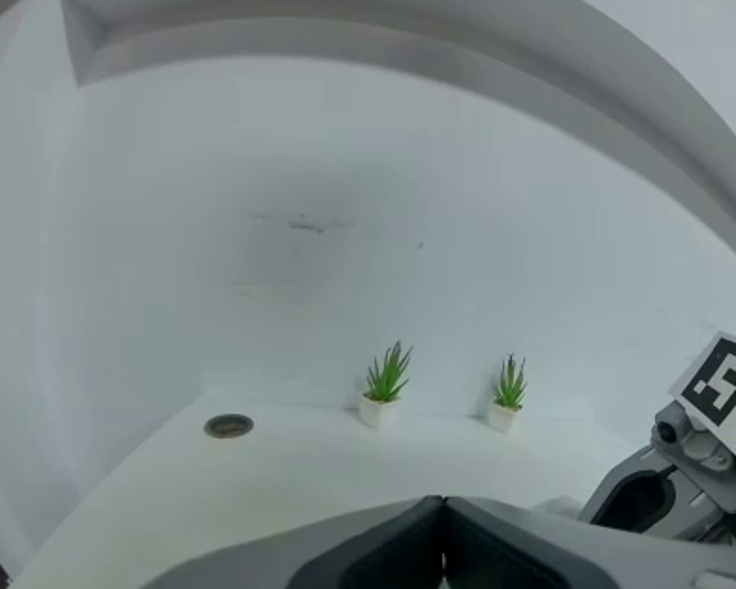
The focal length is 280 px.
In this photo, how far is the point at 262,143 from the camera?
0.45 metres

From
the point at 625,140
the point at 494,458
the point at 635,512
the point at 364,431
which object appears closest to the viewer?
the point at 635,512

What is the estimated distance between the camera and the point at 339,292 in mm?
456

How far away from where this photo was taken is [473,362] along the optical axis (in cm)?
45.6

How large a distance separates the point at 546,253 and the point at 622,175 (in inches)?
10.93

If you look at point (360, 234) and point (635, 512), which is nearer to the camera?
point (635, 512)

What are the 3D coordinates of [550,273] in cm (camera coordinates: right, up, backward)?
(32.4, 5.1, -45.3)

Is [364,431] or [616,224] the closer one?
[364,431]

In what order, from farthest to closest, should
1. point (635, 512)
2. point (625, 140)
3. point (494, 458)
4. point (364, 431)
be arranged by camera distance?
1. point (625, 140)
2. point (364, 431)
3. point (494, 458)
4. point (635, 512)

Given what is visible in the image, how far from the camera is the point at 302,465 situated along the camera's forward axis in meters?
0.30

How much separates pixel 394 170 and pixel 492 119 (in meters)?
0.20

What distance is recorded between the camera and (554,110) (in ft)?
1.47

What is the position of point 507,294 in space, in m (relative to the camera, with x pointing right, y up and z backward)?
(0.236, 0.007, -0.453)

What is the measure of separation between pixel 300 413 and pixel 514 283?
422mm

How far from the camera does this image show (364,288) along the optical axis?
0.46 meters

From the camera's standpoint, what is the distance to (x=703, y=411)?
0.09 metres

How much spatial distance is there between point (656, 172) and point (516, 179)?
0.41m

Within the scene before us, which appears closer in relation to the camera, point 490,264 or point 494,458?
point 494,458

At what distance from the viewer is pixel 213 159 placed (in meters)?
0.45

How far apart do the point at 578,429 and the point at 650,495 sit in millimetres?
395

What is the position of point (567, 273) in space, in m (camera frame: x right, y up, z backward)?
(0.364, 0.055, -0.453)

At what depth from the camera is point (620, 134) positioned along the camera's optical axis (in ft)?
1.47

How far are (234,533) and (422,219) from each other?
0.46 metres
